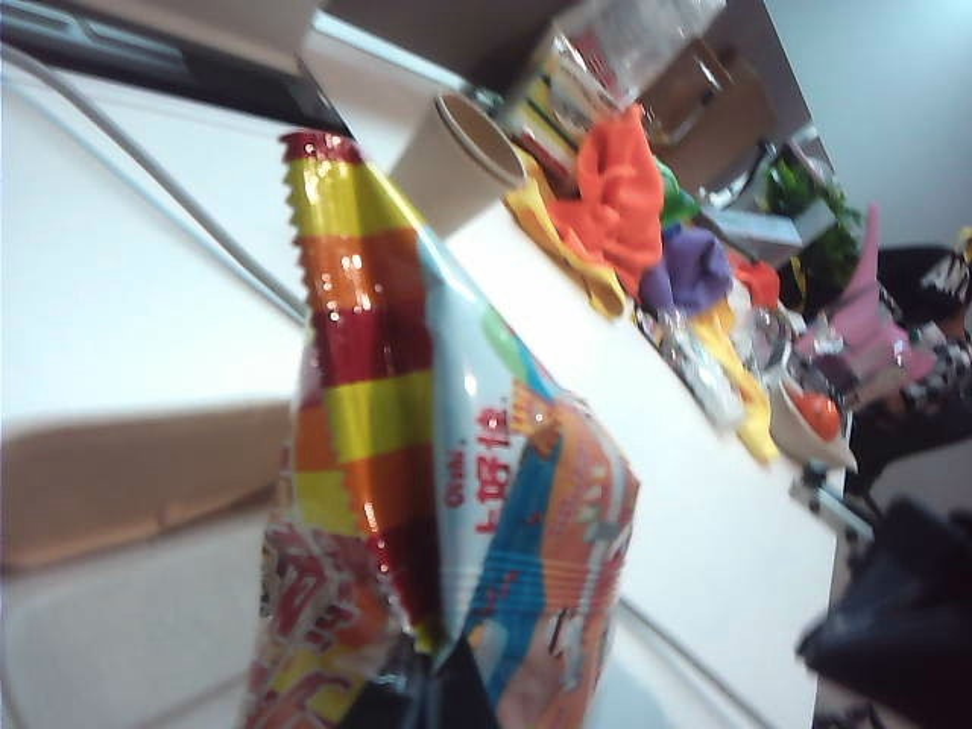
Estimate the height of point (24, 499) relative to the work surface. ~1.1 inches.
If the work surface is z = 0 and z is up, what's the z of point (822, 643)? ~6.0 inches.
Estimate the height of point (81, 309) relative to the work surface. ~0.0 inches.
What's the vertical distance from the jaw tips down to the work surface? ~6.2 inches.
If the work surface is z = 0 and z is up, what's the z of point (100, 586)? ~0.0 inches.
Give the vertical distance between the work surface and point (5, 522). ~0.9 inches.
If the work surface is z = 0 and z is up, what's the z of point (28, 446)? ~1.9 inches.
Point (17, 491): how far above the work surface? ~1.3 inches.
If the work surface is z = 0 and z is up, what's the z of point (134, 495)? ~0.7 inches.
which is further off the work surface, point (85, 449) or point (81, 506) Point (85, 449).
